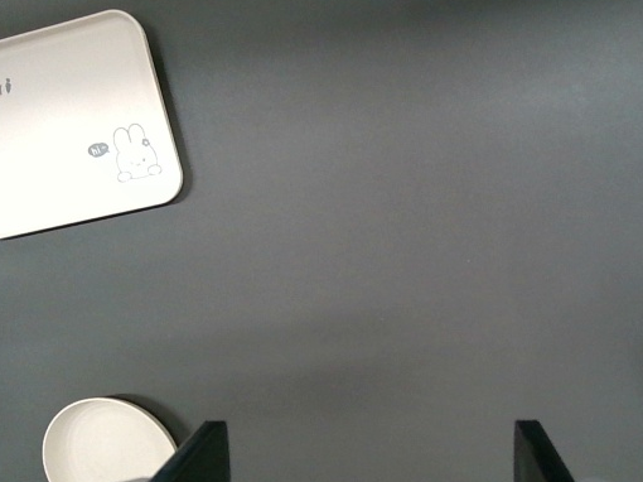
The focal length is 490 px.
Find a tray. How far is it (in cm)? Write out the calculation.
Pixel: (76, 125)
Opposite edges: (47, 28), (88, 219)
Size in pixels = sqrt((88 - 47)**2 + (219 - 28)**2) = 195 px
Real size ~ 22.7 cm
Depth = focal length * real size / size in pixels = 490 * 22.7 / 195 = 57.0 cm
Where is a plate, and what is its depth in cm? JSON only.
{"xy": [101, 453], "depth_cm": 67.7}
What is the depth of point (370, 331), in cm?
60.2
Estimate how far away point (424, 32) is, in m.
0.527
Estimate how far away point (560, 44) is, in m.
0.515
